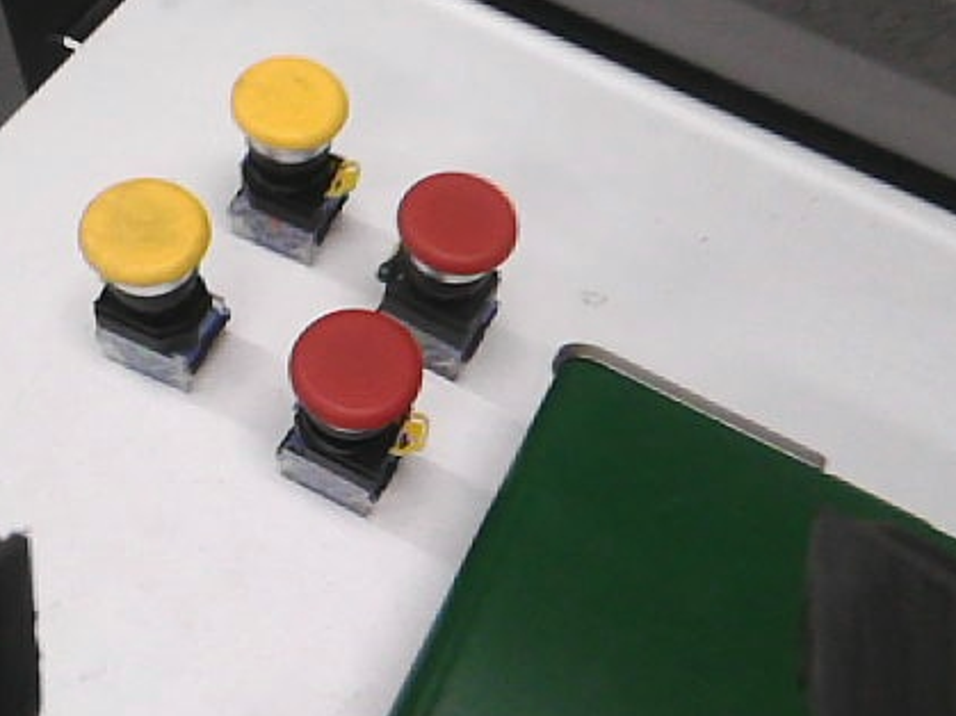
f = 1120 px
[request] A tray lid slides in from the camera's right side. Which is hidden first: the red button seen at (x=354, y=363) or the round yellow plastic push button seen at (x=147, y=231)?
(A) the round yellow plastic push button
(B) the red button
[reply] (B)
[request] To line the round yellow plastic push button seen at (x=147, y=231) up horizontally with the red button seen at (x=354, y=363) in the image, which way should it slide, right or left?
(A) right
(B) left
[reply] (A)
